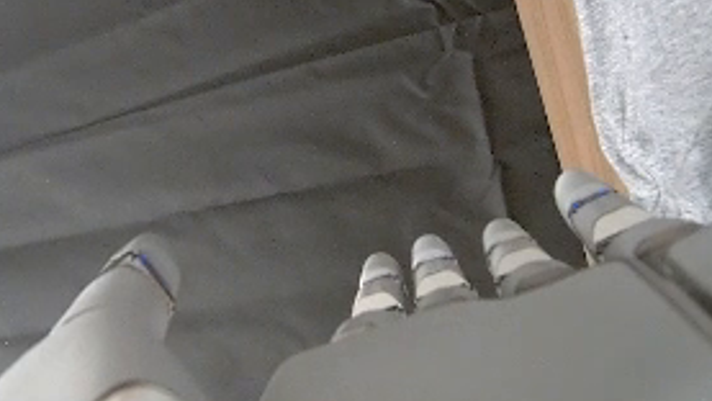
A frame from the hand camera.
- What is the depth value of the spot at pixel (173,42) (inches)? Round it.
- 20 inches.
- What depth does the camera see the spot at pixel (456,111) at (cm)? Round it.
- 49 centimeters.
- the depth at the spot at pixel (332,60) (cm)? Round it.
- 50 centimeters.
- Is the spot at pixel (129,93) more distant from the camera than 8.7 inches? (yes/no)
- Yes.
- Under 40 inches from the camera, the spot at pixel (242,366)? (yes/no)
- Yes.
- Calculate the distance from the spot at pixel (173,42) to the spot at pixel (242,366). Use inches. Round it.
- 11 inches.
